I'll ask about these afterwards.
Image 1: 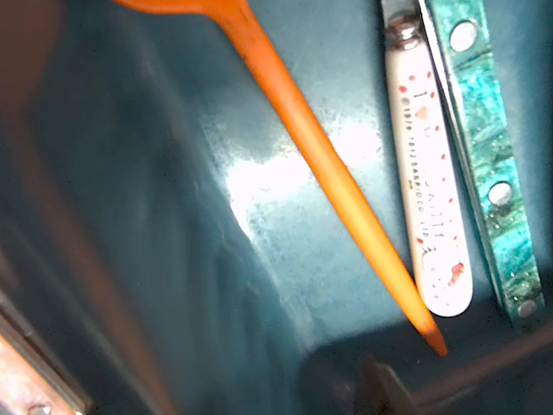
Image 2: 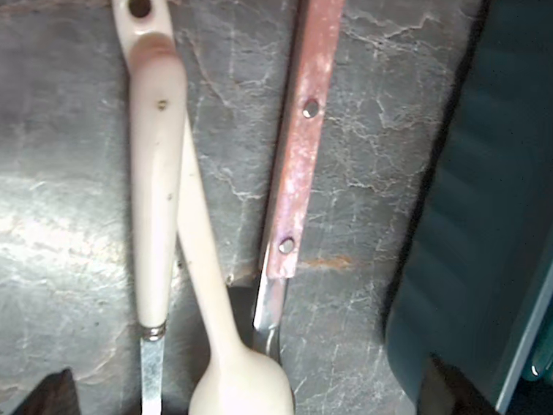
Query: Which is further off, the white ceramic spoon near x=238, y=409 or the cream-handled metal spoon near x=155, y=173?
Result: white ceramic spoon
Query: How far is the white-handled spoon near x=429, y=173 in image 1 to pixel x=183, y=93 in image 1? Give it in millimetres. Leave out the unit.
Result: 66
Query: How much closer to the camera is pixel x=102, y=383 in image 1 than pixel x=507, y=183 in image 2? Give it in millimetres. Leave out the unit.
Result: 97
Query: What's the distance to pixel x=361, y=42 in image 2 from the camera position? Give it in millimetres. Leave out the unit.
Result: 169
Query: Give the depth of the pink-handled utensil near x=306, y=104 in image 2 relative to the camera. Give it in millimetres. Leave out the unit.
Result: 157
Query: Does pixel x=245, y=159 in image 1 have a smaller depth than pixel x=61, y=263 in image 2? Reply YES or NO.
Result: YES
